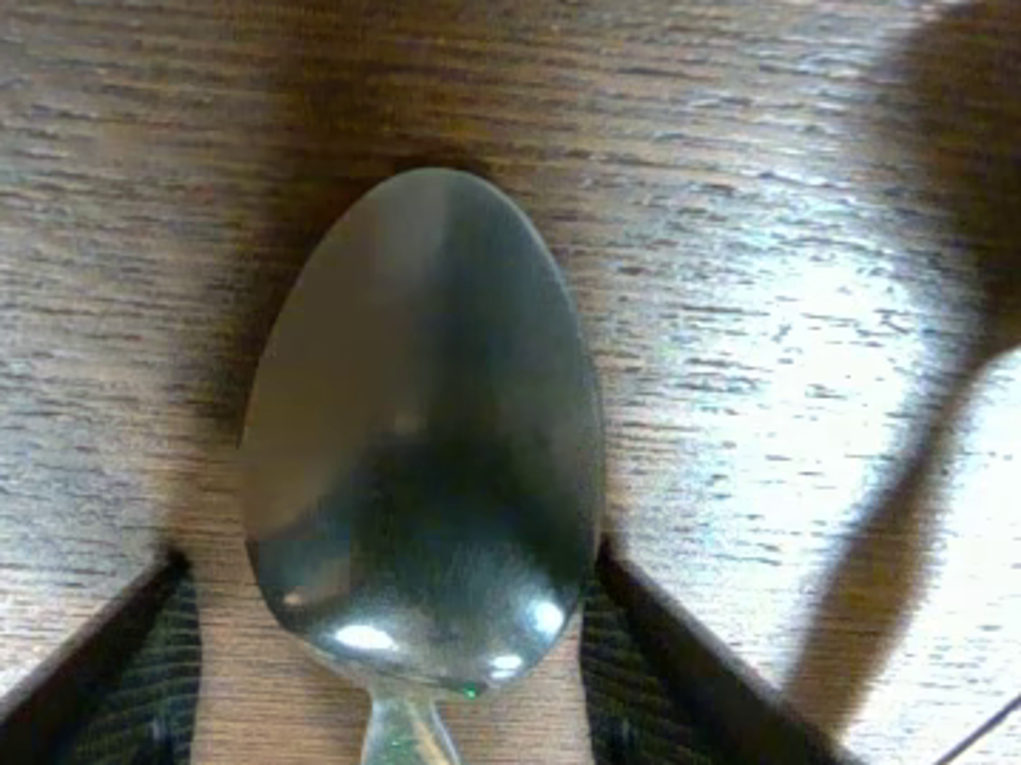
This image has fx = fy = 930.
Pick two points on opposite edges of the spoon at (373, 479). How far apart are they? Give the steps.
Physical size ~ 2.9 cm
Opposite edges: (246, 479), (601, 479)
Apparent size = 601 - 246 = 355 px
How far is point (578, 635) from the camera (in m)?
0.10
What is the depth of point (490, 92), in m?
0.06
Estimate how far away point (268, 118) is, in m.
0.06
